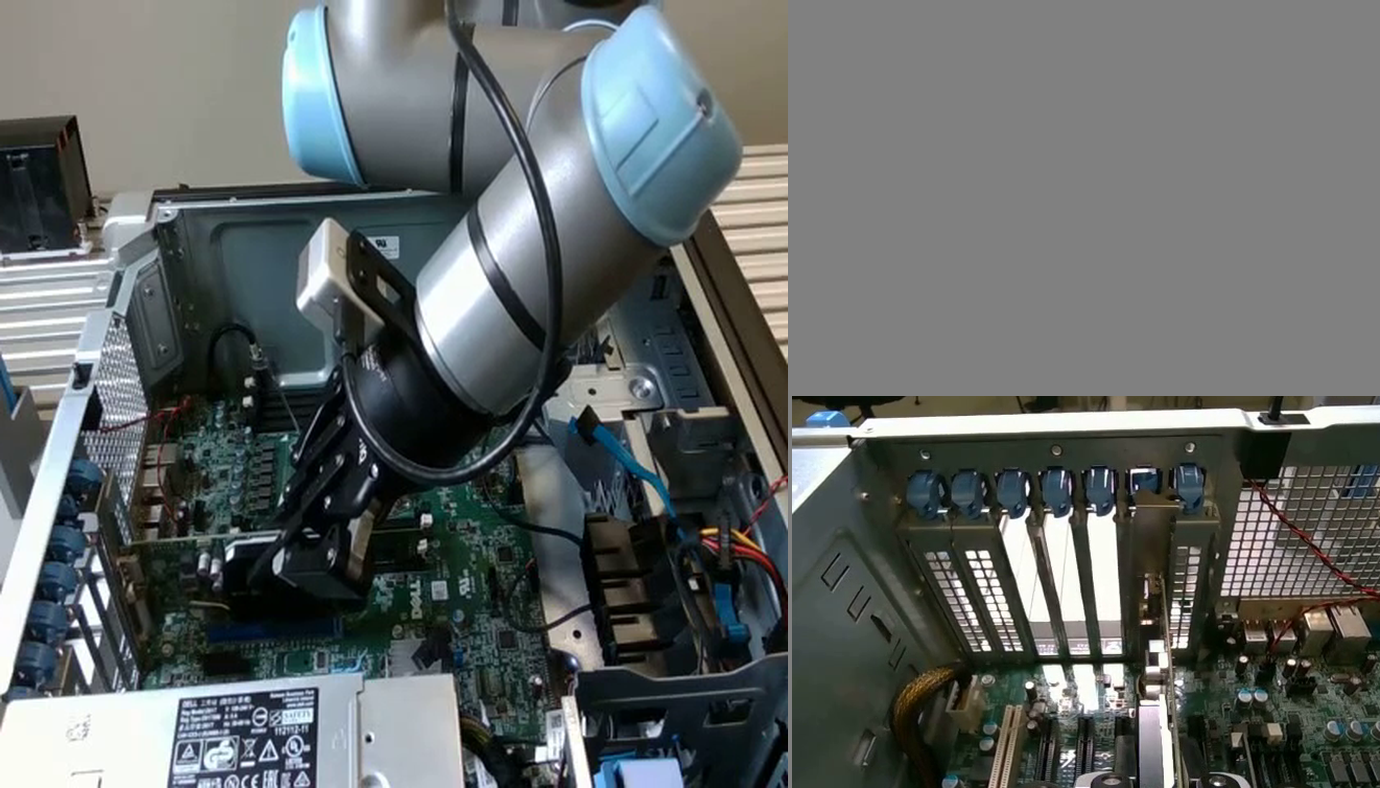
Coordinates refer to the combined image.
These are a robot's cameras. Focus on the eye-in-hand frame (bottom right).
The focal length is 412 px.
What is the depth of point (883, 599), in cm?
18.2
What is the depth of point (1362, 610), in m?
0.259
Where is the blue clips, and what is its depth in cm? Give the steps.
Position in the image: (1055, 487)
Opposite edges: (1056, 467), (1056, 516)
Apparent span = 516 - 467 = 49 px
Actual span: about 2.2 cm
Distance = focal length * actual span / apparent span = 412 * 2.2 / 49 = 18.5 cm
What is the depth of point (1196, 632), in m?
0.246
